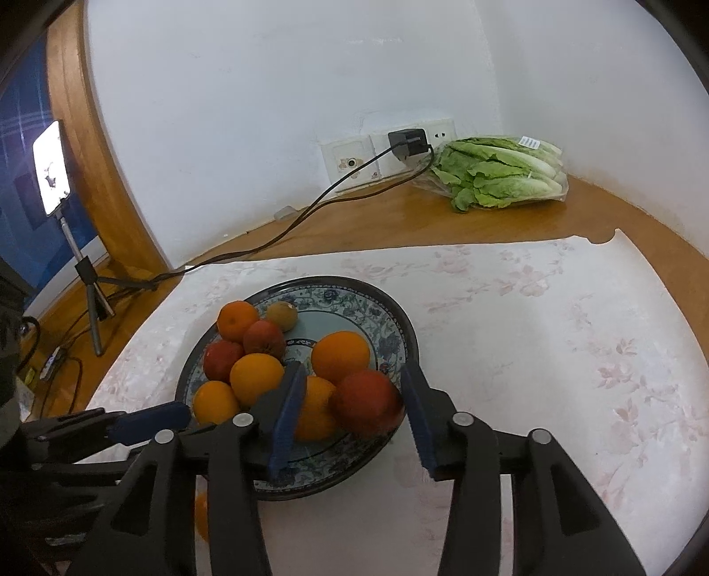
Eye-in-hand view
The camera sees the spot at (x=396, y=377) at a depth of 14.9 cm.
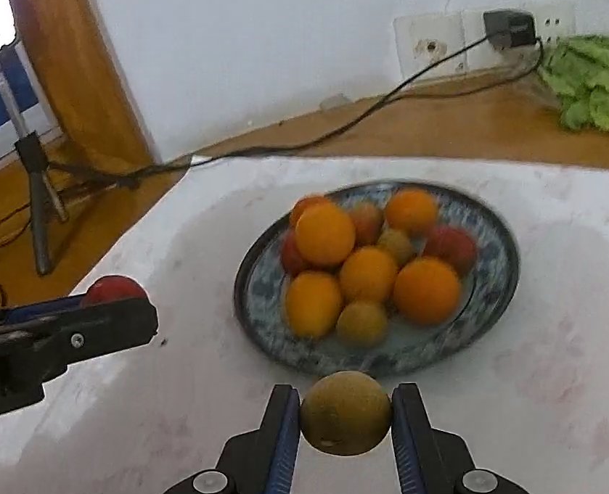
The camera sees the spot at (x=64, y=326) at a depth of 12.8 cm.
